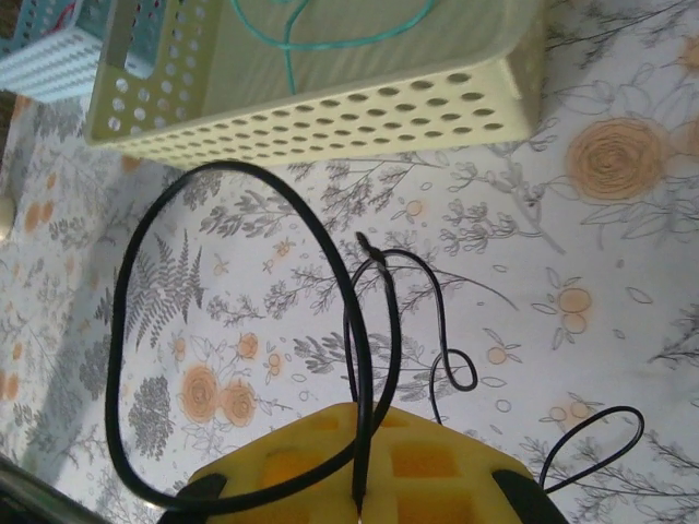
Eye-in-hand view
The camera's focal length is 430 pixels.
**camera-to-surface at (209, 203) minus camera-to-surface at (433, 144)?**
The additional distance from the camera to the surface at (209, 203), beyond the surface at (433, 144), is 111 mm.

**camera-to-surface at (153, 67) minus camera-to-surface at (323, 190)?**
The additional distance from the camera to the surface at (153, 67), beyond the surface at (323, 190), is 47 mm.

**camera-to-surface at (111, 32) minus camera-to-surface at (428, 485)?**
The additional distance from the camera to the surface at (111, 32), beyond the surface at (428, 485), is 236 mm.

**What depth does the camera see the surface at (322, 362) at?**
The z-distance from the camera to the surface at (322, 362) is 253 mm.

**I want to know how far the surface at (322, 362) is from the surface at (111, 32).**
From the surface at (322, 362) to the surface at (111, 32) it is 272 mm.

